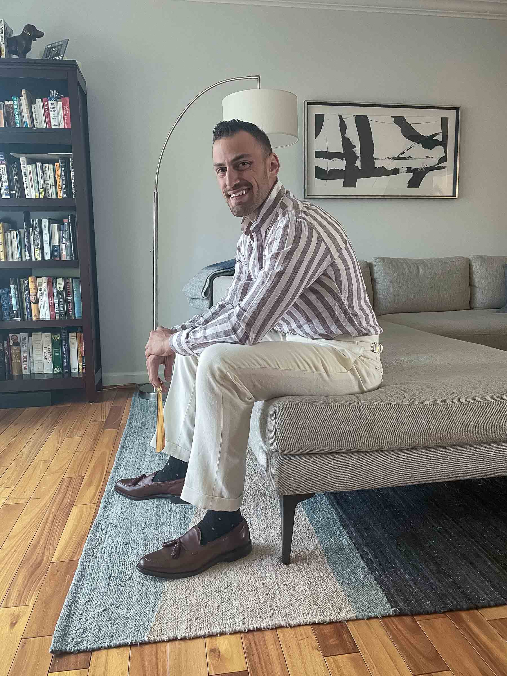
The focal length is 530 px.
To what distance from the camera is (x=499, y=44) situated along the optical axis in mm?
3600

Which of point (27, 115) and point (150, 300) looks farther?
point (150, 300)

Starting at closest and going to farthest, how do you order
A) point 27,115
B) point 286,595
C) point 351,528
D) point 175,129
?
1. point 286,595
2. point 351,528
3. point 27,115
4. point 175,129

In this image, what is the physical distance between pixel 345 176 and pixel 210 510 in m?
2.72

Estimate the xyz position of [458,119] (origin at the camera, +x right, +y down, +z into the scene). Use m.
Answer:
(1.38, -1.47, 3.58)

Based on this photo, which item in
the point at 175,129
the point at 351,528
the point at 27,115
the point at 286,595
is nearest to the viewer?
the point at 286,595

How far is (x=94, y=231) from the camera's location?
10.9 feet

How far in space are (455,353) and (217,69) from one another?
7.85 feet

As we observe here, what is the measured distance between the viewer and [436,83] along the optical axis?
355cm

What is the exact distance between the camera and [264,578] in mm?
1336

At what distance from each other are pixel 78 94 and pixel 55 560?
238cm

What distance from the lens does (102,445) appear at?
91.7 inches

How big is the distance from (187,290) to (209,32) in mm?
1616

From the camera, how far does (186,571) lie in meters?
1.34

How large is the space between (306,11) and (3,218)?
7.40 feet

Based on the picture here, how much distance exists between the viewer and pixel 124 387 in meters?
3.39

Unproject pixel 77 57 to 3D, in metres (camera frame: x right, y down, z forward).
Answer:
(-1.05, -1.67, 3.17)

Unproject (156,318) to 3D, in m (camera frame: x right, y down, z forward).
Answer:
(-0.59, -0.12, 3.24)

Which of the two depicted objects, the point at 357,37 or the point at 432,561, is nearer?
the point at 432,561

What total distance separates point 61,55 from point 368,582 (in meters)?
2.97

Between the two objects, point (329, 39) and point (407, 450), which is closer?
point (407, 450)

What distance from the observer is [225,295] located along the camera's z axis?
6.95 ft

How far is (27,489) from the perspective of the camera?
1.88m
